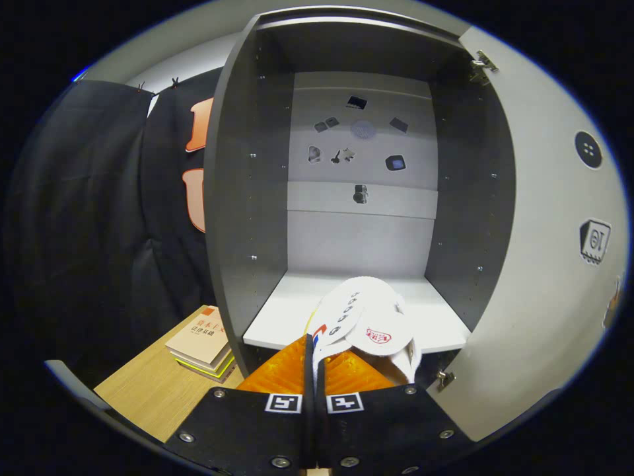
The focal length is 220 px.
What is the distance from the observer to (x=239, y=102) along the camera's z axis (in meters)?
0.199

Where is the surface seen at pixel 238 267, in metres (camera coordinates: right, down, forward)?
(-0.097, 0.041, 0.254)

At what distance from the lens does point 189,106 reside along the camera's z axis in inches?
26.73

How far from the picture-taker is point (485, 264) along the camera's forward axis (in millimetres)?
248

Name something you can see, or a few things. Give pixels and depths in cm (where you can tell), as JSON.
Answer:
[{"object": "shoe cabinet", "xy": [247, 198], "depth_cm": 26.8}, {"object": "wooden bench", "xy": [151, 389]}, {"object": "white shelf", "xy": [282, 317], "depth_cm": 30.6}]

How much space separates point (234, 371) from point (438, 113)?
0.928 metres

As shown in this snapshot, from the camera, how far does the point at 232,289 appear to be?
0.767 feet

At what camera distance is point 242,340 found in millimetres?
250

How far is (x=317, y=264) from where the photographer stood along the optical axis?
1.667ft

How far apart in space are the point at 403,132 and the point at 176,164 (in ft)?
2.837

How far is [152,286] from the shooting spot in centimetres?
76.3

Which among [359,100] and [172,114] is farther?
[172,114]

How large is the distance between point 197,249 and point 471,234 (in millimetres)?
927

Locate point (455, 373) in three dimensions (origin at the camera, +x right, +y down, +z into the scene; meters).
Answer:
(0.219, 0.239, 0.218)

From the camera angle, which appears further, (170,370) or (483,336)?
(170,370)

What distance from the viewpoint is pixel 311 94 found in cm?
41.8

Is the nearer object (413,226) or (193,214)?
(413,226)

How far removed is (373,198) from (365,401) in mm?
452
